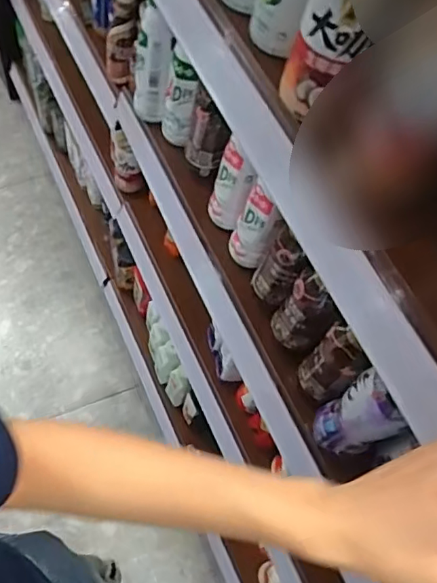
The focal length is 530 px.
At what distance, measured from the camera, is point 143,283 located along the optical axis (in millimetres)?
1359

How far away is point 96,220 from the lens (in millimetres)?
1656

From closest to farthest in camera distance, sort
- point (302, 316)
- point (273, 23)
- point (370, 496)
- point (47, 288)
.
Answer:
point (370, 496)
point (273, 23)
point (302, 316)
point (47, 288)

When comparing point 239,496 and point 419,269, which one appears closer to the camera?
point 239,496

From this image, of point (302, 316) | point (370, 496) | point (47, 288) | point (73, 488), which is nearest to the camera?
point (370, 496)

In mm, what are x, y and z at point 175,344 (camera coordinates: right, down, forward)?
(-108, 128, 1222)

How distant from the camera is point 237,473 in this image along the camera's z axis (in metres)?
0.326

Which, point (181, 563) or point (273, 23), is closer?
point (273, 23)

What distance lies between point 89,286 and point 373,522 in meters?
1.453

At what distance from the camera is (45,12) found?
1584mm

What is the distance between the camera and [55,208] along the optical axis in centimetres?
187.9

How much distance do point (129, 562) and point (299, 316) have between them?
0.968 m

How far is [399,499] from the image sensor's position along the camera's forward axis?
28.3cm

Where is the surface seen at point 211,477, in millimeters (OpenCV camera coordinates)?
(-6, 118, 327)

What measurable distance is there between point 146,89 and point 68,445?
0.671m

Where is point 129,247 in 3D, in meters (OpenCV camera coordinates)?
(-0.230, -0.104, 1.318)

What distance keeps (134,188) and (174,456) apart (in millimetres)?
1001

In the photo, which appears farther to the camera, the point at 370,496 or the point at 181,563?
the point at 181,563

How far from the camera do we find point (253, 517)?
0.311 metres

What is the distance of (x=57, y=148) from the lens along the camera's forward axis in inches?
68.71

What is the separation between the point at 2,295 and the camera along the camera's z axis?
1.692m

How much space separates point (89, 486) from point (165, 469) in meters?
0.051

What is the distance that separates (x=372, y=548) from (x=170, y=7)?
939mm
